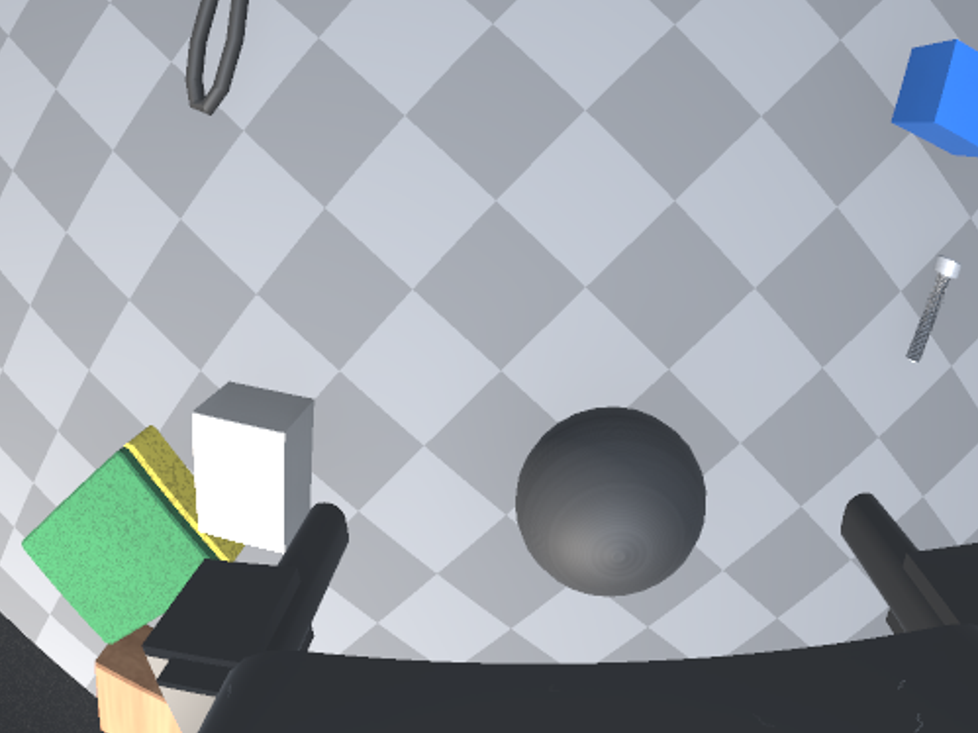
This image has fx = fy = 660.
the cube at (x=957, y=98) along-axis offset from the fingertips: 6.1 cm.
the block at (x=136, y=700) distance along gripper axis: 5.4 cm.
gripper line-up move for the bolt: 11.9 cm to the right, 2.9 cm up.
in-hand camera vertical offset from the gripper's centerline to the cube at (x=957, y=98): 9.3 cm up.
